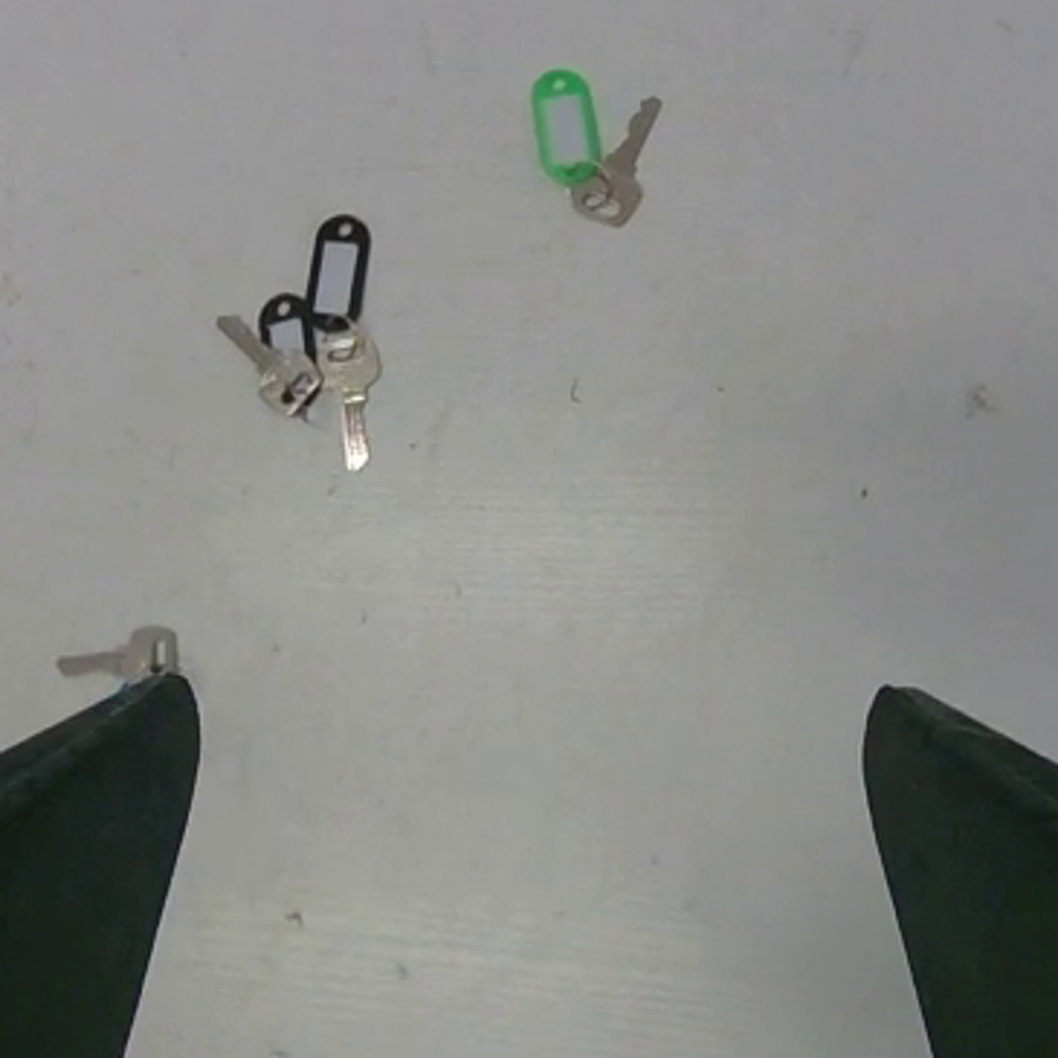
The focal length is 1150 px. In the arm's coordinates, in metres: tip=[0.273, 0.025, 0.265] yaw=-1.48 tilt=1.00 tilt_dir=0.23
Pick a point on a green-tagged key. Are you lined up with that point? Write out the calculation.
Green-tagged key: pixel (563, 97)
Where the gripper would land if lowered straight down: (698, 692)
Offset right in the picture ≈ -0.048 m
Offset up in the picture ≈ 0.229 m
Picture right, in the arm's axes = (cos(yaw), sin(yaw)) = (cos(-1.48), sin(-1.48)) = (0.091, -0.996)
Picture up, in the arm's axes = (-sin(yaw), cos(yaw)) = (0.996, 0.091)
Move = offset right × picture right + offset up × picture up = -0.048 × (0.091, -0.996) + 0.229 × (0.996, 0.091) = (0.224, 0.069) m
Target = tip + move = (0.273, 0.025) + (0.224, 0.069) = (0.497, 0.094) m
Length of the move = √(0.224² + 0.069²) = 0.234 m
Lined up (within 0.02 m)? 0.234 ≥ 0.02, so no
